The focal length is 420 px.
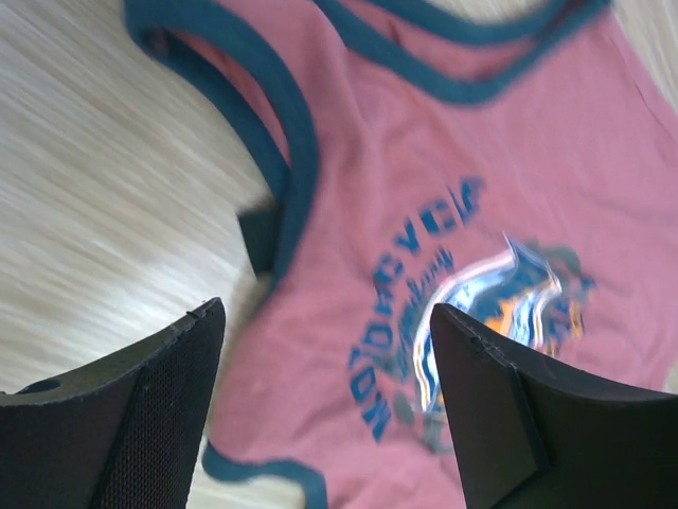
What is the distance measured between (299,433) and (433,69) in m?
0.24

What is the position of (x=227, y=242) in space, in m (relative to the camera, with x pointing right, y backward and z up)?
(-0.062, -0.229, 0.008)

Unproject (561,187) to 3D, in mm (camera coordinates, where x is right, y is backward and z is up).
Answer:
(177, -329, 56)

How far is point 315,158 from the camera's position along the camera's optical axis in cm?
22.3

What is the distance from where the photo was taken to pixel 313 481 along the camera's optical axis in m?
0.29

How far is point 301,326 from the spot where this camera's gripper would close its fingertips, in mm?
108

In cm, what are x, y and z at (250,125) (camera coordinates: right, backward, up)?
(-4.6, -21.1, 6.7)

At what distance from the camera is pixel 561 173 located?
32.5cm

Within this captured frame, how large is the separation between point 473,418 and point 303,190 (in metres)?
0.15

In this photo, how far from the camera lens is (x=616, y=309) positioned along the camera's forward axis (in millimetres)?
423

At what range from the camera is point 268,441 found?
0.25m

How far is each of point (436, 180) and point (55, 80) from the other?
21.3 centimetres

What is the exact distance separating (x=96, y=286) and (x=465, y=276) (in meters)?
0.24

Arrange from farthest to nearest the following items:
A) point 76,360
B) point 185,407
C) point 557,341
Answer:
1. point 557,341
2. point 76,360
3. point 185,407

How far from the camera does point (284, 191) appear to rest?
0.744 feet

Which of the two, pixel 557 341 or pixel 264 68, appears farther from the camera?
pixel 557 341

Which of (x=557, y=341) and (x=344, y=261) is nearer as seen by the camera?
(x=344, y=261)

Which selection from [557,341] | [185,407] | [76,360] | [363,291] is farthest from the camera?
[557,341]

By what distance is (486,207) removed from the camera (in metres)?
0.30

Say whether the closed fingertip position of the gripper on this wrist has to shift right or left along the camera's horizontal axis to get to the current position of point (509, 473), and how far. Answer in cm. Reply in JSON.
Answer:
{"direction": "right", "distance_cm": 3.8}

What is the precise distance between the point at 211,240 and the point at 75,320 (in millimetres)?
78

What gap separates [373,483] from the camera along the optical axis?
0.35m

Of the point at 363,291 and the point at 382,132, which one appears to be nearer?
the point at 382,132

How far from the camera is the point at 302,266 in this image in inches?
9.35

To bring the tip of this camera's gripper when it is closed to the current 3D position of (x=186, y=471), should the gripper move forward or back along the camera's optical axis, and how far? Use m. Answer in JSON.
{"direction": "back", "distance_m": 0.039}

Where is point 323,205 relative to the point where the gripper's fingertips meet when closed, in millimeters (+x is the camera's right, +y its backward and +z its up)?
(-6, -83, 47)

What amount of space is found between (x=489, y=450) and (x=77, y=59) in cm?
21.1
